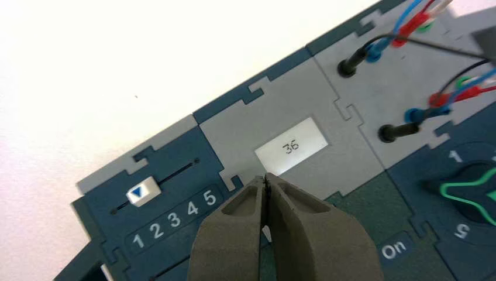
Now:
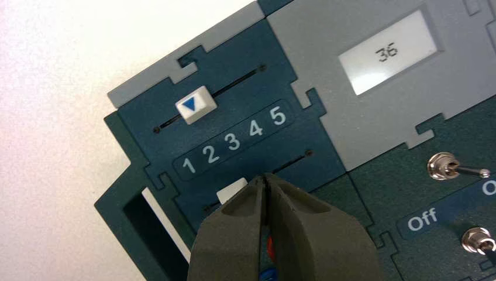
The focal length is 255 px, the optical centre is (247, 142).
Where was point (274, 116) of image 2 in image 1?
[206, 198]
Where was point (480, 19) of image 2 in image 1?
[353, 122]
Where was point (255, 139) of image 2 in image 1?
[193, 217]
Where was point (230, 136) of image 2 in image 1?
[172, 215]
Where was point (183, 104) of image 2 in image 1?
[132, 192]
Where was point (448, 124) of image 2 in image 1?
[344, 201]
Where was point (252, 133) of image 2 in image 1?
[190, 212]
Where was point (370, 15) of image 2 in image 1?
[275, 121]
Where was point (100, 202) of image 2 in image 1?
[59, 277]
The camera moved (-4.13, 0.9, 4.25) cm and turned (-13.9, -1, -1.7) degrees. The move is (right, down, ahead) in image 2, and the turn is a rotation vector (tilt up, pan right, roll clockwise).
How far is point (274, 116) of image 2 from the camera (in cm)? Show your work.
Same point in image 1: (206, 198)
Lens distortion: small
Corrected for the turn = (206, 198) rotated by (13.9, 1, 1.7) degrees = (211, 134)
Shift in x = 211 - 274 = -63 px
Pixels from centre = 211 - 247 = -36 px
Depth = (focal length * move right - pixels from centre * move ahead) / shift = (255 * (-4.13) - (-36) * 4.25) / (-63) = (-1053.15 - (-153)) / (-63) = -900.15 / (-63) = 14.3 cm
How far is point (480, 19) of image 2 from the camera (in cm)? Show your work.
Same point in image 1: (353, 122)
Lens distortion: small
Corrected for the turn = (353, 122) rotated by (13.9, 1, 1.7) degrees = (365, 60)
Shift in x = 365 - 480 = -115 px
Pixels from centre = 365 - 247 = 118 px
Depth = (focal length * move right - pixels from centre * move ahead) / shift = (255 * (-4.13) - 118 * 4.25) / (-115) = (-1053.15 - 501.5) / (-115) = -1554.65 / (-115) = 13.5 cm
